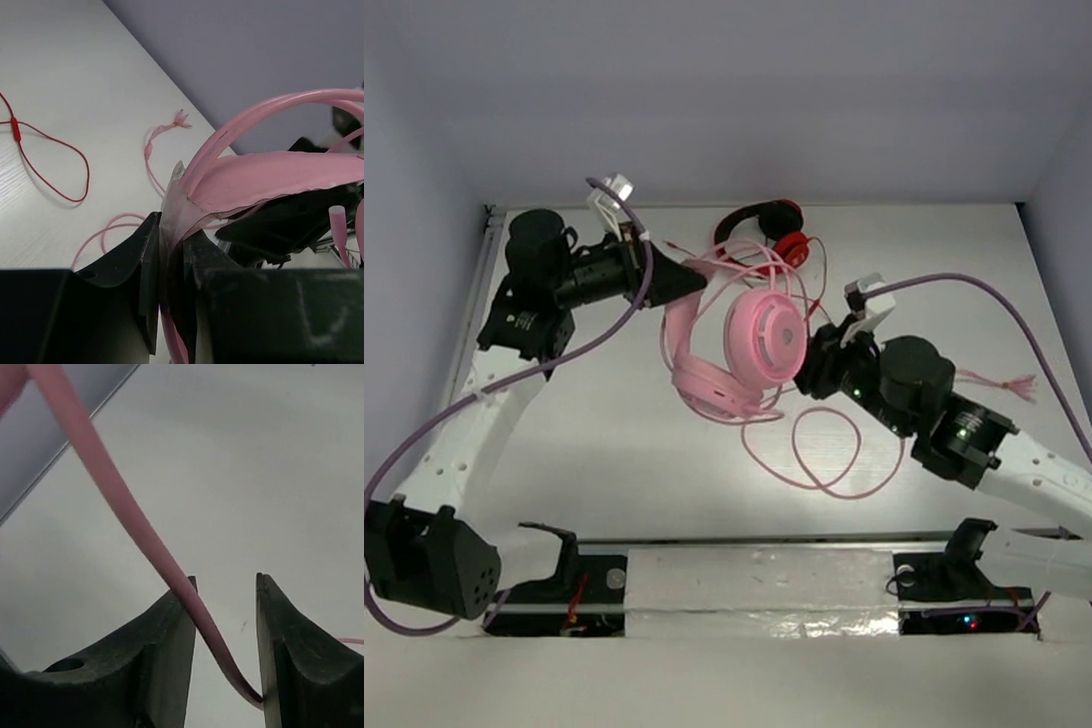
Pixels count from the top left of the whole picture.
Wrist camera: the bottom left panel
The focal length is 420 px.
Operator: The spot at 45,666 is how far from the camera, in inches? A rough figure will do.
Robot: 20
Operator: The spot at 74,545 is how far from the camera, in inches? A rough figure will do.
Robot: 23
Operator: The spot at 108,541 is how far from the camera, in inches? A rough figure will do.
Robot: 22
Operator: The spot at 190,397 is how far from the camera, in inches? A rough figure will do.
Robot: 25
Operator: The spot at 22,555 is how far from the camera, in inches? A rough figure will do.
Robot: 25
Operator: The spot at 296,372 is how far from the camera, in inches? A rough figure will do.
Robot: 22
